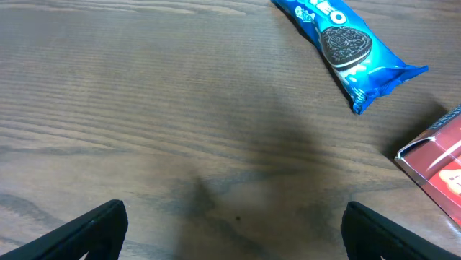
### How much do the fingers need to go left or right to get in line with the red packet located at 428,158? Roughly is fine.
right 12 centimetres

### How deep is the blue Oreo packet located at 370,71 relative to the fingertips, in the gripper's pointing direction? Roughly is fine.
roughly 11 centimetres

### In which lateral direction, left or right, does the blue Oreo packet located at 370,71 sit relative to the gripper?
right

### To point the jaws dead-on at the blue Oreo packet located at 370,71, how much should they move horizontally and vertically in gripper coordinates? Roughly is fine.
right 11 centimetres and up 3 centimetres

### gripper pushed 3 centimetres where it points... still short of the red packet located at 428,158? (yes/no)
yes

